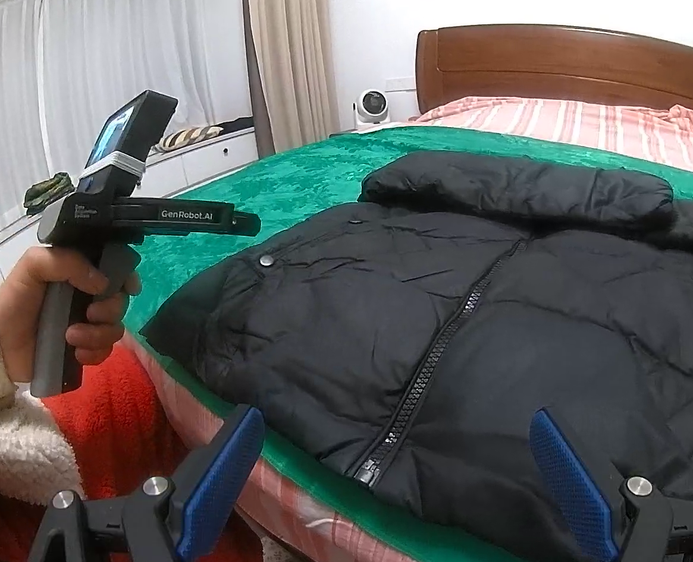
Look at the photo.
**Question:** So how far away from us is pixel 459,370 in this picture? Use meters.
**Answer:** about 0.174 meters

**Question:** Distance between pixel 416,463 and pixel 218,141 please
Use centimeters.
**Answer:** about 234.7 centimeters

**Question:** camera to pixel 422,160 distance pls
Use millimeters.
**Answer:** about 477 millimeters

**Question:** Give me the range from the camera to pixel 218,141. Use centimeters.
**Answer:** about 210.8 centimeters

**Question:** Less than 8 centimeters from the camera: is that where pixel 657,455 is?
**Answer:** nope

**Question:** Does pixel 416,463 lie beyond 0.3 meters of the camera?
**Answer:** nope

